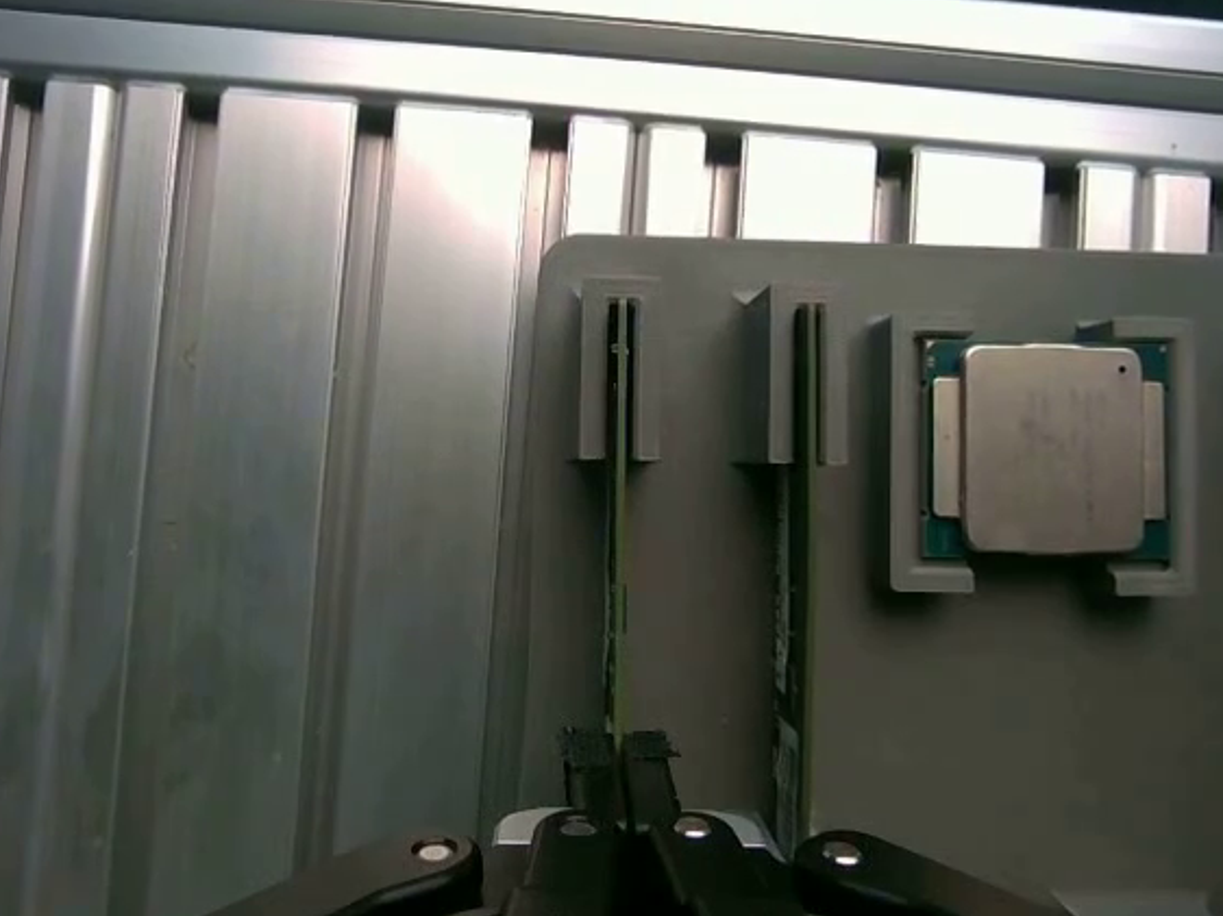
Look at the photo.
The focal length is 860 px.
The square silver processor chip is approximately 3.7 cm in width.
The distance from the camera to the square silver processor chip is 17.3 cm.
